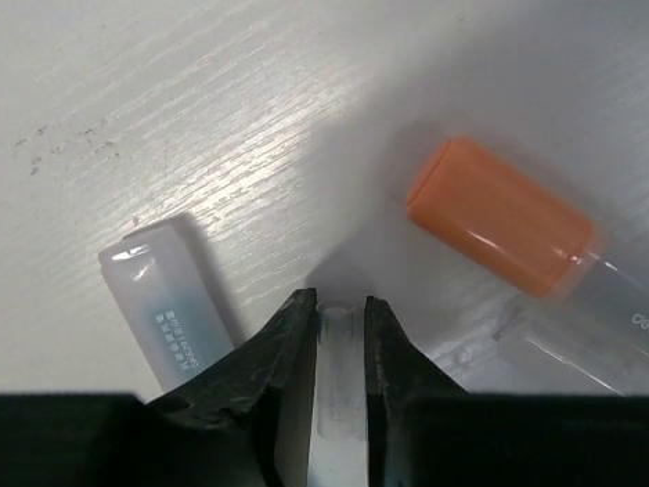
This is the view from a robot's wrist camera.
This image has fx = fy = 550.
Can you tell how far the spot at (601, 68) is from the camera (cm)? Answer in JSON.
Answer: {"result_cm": 12}
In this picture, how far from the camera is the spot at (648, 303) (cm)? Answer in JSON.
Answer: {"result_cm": 13}
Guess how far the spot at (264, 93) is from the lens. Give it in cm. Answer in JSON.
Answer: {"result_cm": 14}
